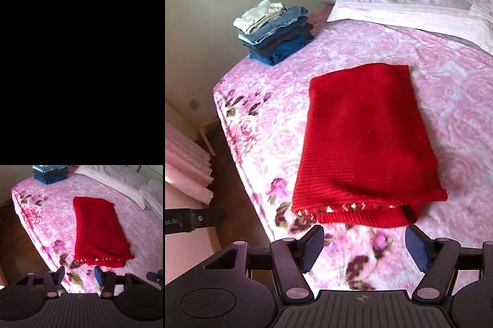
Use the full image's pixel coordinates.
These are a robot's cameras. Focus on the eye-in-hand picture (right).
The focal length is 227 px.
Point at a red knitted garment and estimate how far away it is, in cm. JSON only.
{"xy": [366, 146], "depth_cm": 43.0}
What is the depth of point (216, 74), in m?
1.513
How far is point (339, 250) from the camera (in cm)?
39.5
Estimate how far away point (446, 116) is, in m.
0.474
